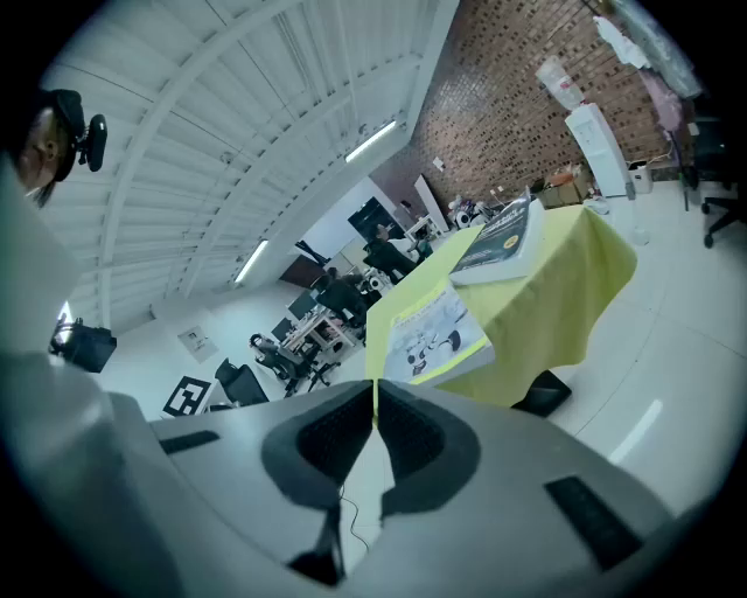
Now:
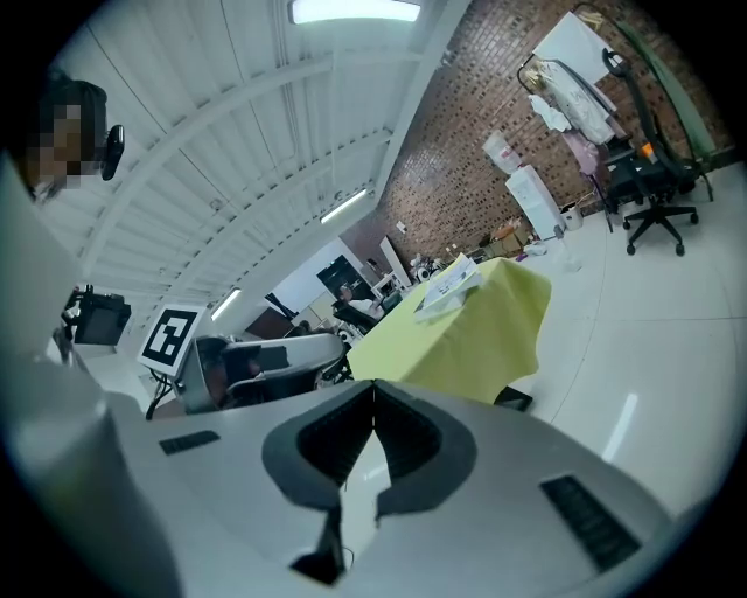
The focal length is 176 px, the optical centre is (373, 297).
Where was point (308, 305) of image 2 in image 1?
[340, 250]
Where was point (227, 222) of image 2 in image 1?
[242, 173]
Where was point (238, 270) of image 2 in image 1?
[264, 221]
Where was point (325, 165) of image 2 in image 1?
[343, 96]
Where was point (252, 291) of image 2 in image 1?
[281, 241]
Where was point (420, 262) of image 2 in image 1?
[460, 205]
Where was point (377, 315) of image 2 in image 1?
[413, 259]
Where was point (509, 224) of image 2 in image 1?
[567, 171]
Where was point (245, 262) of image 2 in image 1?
[270, 211]
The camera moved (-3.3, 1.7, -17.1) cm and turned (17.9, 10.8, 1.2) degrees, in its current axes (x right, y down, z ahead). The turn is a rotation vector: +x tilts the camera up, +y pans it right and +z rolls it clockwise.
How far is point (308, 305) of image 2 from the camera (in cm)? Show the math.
In image 1: (340, 250)
Lens distortion: small
With the camera's turn undone = (340, 250) rotated by (-17.9, -10.8, -1.2) degrees = (305, 306)
Shift in x = 305 - 308 = -3 px, too small to triangulate
Estimated depth ≈ 597.0 cm
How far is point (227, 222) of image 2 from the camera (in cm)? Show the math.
In image 1: (242, 173)
Lens distortion: too large to triangulate
Estimated depth ≈ 203.7 cm
